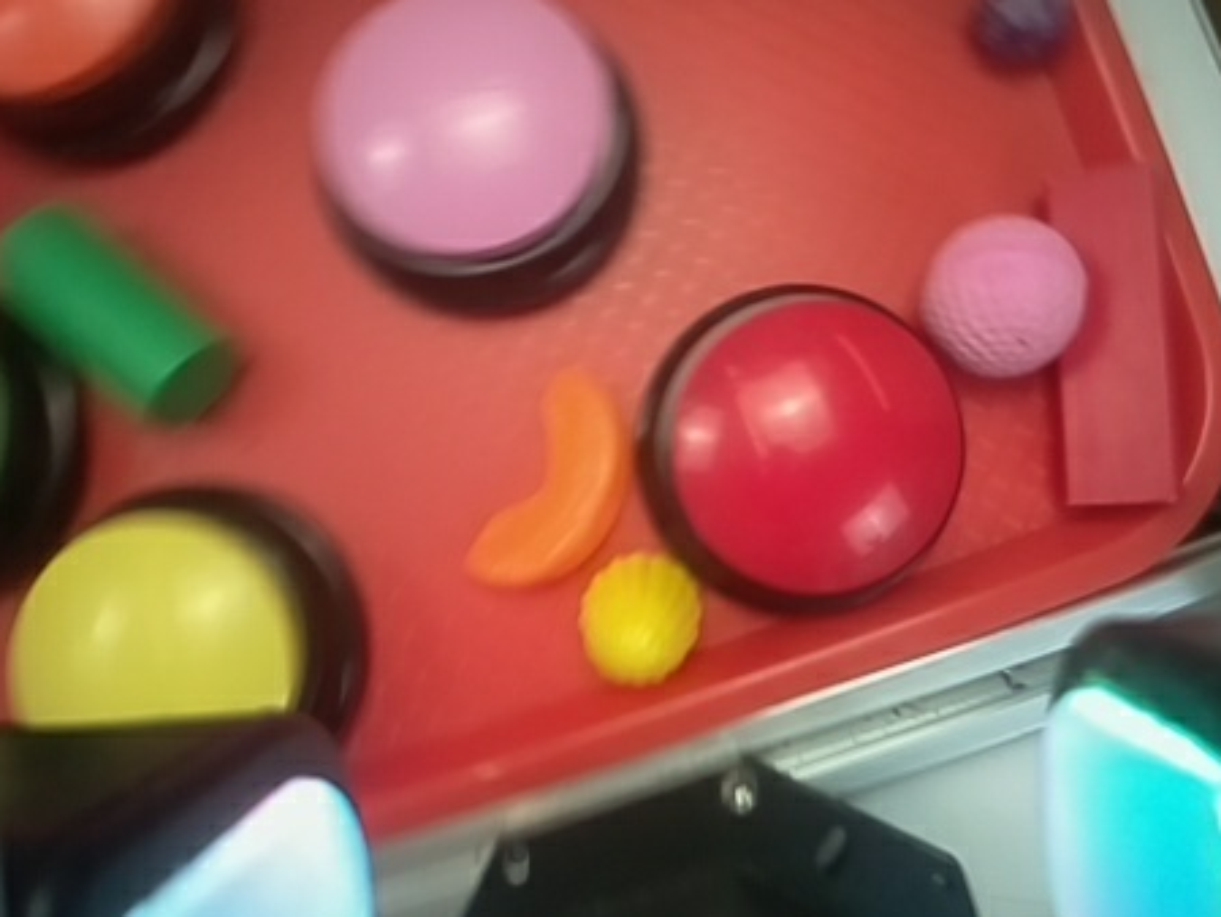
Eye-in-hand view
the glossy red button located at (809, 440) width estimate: 8 centimetres
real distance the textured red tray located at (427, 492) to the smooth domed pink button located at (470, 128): 10 centimetres
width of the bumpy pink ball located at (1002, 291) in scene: 4 centimetres
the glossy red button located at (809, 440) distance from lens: 21 centimetres
